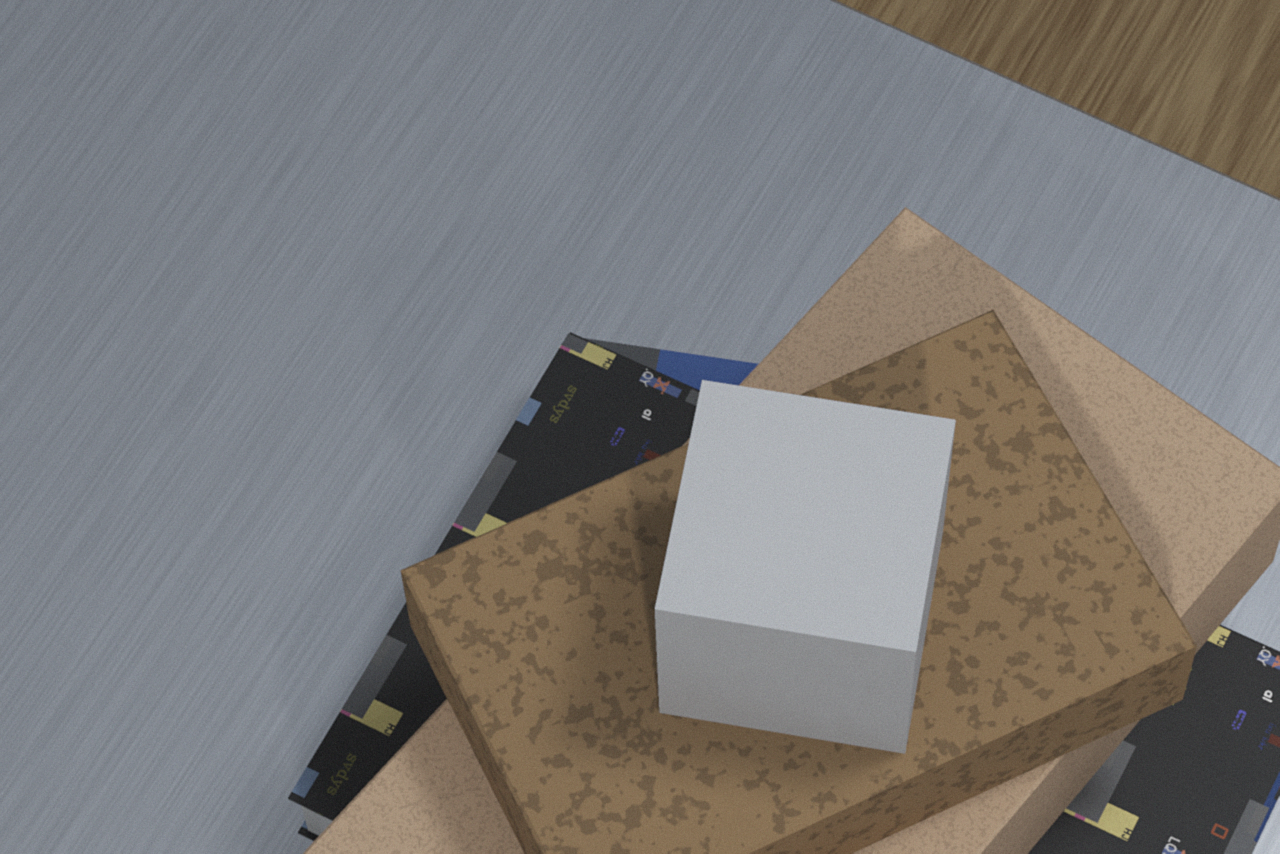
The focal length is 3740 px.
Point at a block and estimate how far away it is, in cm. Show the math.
Pixel: (802, 565)
Edges: (772, 731), (827, 400)
Size in pixels = sqrt((827 - 772)^2 + (731 - 400)^2) = 336 px
True size ≈ 7.3 cm
Distance = focal length * true size / size in pixels = 3740 * 7.3 / 336 = 81.3 cm
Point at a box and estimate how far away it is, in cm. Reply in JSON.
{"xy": [993, 670], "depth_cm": 79.2}
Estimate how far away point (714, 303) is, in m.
0.961
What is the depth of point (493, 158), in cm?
98.3
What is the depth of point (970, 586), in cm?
80.1
